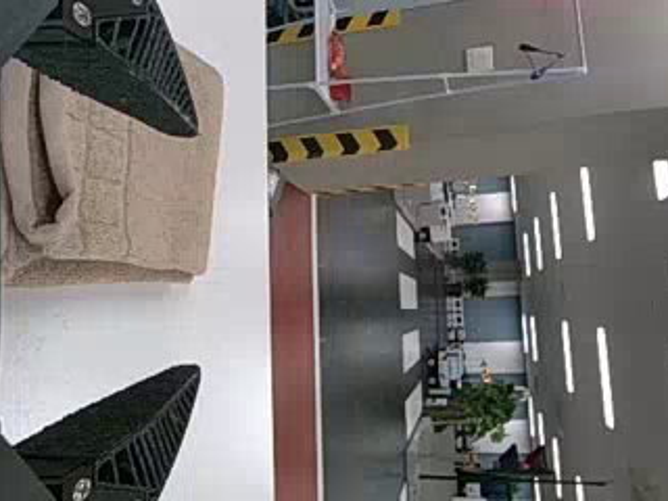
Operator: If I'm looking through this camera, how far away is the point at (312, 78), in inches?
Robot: The depth is 92.1 inches.
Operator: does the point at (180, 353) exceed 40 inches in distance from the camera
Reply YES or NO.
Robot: NO
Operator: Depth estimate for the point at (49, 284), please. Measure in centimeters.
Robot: Close to 26.4 centimeters.
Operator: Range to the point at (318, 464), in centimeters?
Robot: The depth is 303.7 centimeters.
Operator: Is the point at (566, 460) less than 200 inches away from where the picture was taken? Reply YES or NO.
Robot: NO
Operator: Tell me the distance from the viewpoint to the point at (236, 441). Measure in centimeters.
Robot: It's about 48.1 centimeters away.
